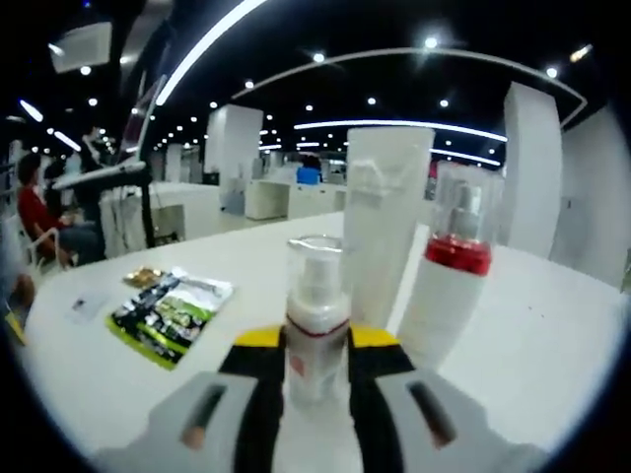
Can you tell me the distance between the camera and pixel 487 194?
0.073m

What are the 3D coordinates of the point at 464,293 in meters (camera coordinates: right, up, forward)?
(0.069, -0.027, 0.076)

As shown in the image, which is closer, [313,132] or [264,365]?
[264,365]

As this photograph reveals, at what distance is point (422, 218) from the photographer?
1.889m

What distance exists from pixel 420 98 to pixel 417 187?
4042mm

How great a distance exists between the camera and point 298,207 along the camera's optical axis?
113.43 inches

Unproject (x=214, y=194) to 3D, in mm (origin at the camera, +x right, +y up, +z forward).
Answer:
(-976, 388, 1777)

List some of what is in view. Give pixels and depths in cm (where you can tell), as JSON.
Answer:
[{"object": "small pump bottle", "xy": [315, 316], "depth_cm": 8.7}, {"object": "red-collared bottle", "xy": [446, 286], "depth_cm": 8.2}, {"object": "tall white tube", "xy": [384, 222], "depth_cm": 10.9}, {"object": "worktop", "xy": [552, 345]}]

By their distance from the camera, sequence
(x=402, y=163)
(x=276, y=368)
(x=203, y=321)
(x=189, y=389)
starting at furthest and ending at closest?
(x=203, y=321), (x=402, y=163), (x=276, y=368), (x=189, y=389)

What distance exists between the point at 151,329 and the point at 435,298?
0.248 metres

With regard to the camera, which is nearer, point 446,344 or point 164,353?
point 446,344

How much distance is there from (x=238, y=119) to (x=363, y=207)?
4765 millimetres

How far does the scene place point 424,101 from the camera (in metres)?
2.857

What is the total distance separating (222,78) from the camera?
265.1 cm

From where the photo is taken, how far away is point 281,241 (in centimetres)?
47.2

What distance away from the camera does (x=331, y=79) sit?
2838 millimetres

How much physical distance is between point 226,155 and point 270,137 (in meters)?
1.814

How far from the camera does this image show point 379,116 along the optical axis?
414.5 cm
